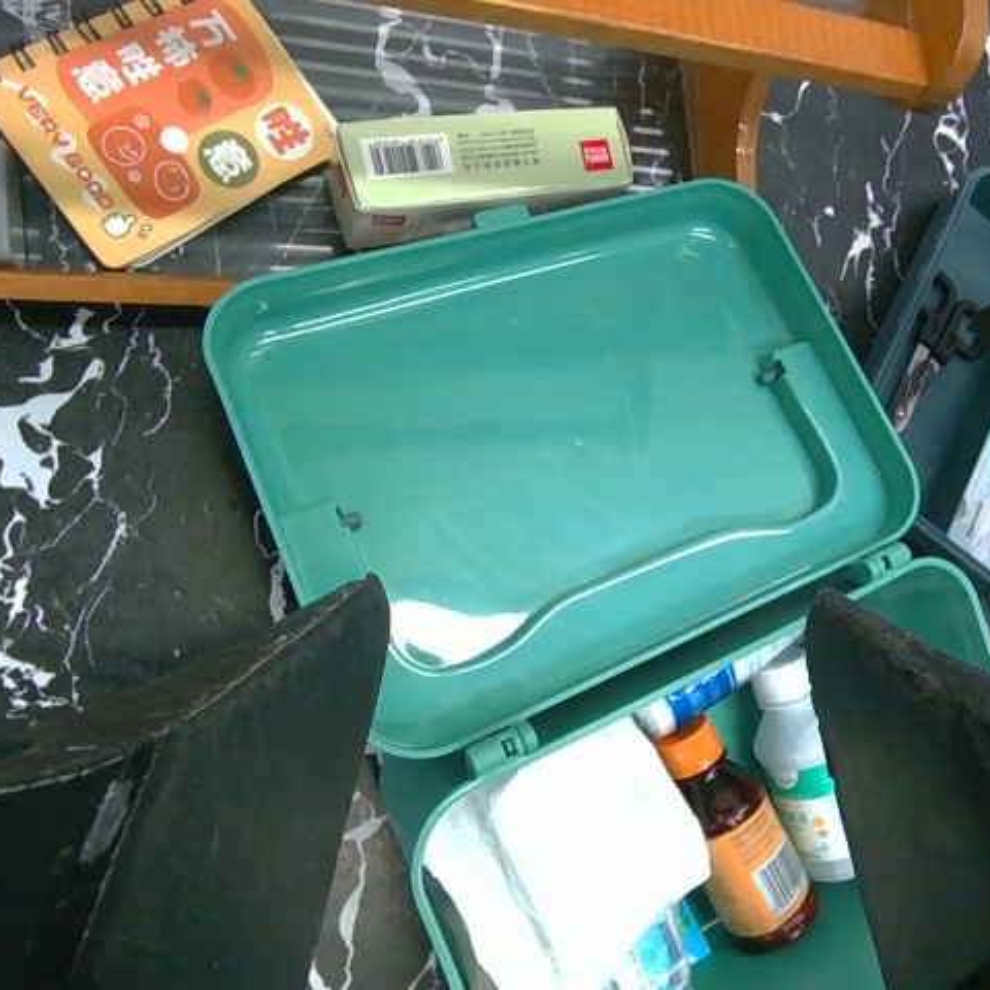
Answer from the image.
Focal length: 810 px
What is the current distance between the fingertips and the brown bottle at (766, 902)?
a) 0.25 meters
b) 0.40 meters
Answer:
a) 0.25 meters
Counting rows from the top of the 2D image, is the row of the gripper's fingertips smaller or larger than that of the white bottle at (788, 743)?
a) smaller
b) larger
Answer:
a) smaller
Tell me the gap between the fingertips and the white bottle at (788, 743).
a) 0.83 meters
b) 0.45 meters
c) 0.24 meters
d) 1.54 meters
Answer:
c) 0.24 meters
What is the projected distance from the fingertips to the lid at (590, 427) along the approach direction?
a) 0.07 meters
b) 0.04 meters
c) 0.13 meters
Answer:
c) 0.13 meters
